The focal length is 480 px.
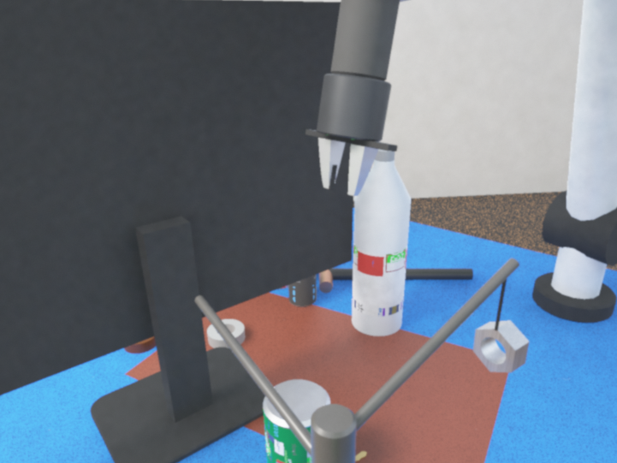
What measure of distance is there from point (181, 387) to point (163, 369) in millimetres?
36

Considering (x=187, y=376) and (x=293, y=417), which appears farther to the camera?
(x=187, y=376)

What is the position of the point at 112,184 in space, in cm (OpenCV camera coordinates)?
(-20.8, -5.0, 51.3)

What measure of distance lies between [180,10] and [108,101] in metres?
0.121

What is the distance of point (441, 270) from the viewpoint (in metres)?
0.981

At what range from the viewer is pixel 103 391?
2.301 feet

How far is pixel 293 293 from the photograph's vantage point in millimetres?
895

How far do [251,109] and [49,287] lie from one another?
301mm

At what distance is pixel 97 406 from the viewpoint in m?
0.659

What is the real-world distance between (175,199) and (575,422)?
590mm

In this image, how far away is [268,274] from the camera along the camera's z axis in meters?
0.685

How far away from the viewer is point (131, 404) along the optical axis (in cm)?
66.1

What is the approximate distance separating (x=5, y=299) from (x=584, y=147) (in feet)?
2.630

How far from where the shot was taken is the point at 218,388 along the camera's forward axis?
27.10 inches

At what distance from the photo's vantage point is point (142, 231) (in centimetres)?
53.0

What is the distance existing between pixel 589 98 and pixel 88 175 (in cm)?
68.6

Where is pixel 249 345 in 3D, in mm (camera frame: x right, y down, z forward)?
(-98, 190, 797)

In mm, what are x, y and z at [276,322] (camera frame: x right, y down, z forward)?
(-57, 163, 859)

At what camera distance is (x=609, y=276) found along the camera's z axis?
997 mm
